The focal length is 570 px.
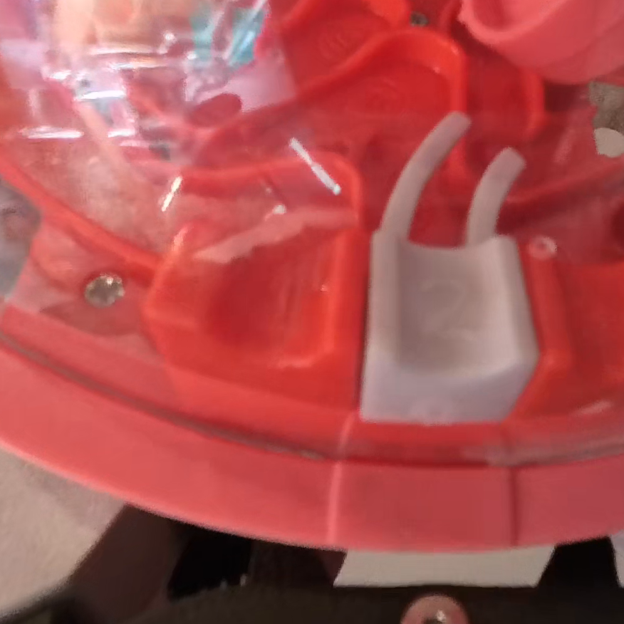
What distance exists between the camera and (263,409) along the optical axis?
0.06 m

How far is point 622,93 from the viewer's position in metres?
0.05

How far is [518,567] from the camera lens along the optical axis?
0.24 m

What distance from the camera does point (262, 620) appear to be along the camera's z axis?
0.06 m

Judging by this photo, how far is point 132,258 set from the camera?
60 millimetres

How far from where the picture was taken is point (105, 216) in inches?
2.37

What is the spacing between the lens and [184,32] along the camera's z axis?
0.185 feet

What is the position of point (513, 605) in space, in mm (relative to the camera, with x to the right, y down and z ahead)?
(18, 26, 52)

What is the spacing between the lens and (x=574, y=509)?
56 mm

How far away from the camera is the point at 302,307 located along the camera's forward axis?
0.185 ft

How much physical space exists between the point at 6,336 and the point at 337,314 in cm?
3.1

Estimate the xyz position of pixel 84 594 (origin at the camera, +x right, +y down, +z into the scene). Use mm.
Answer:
(-21, 27, 68)

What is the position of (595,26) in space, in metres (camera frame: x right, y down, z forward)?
(0.028, -0.029, 0.049)
